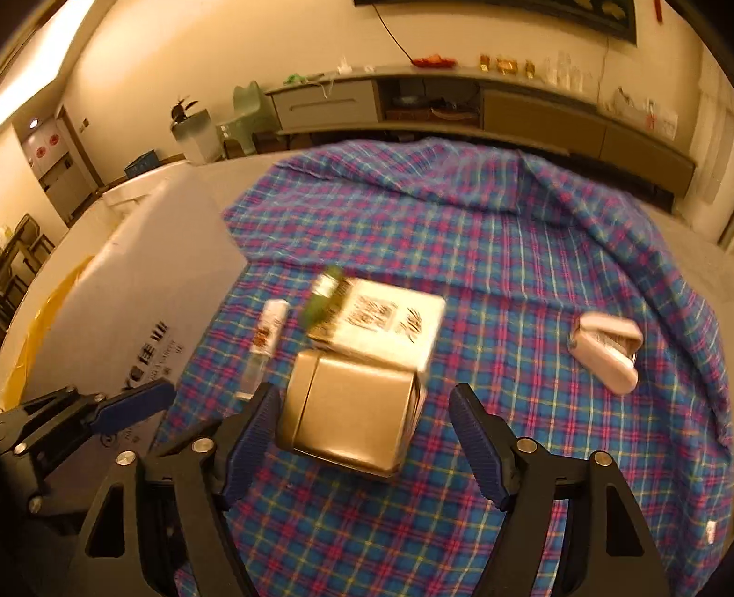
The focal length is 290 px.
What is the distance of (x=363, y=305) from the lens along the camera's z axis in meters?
0.177

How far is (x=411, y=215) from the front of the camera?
26.2 centimetres

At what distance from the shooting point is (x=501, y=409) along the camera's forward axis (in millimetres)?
146

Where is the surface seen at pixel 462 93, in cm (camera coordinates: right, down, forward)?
(49.1, -105.6, 114.8)

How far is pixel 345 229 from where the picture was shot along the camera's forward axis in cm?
26.6

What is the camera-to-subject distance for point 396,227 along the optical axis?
10.04 inches

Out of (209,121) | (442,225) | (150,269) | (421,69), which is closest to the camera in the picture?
(150,269)

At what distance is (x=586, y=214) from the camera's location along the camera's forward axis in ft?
0.597

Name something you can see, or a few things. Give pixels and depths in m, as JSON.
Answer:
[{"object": "gold tin", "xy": [351, 411], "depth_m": 0.103}, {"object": "stapler", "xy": [607, 355], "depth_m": 0.130}, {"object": "box wall", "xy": [145, 275], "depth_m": 0.154}]

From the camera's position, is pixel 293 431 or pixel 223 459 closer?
pixel 223 459

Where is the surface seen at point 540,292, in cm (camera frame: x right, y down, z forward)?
(13.1, -0.6, 19.0)

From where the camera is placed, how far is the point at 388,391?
104mm

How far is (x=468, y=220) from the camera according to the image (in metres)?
0.246

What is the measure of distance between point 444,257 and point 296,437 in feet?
0.580

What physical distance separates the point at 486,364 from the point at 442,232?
0.125 metres

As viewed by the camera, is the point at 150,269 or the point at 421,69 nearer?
the point at 150,269

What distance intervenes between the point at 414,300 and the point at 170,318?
177 millimetres

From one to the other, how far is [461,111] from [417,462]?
144.4 cm
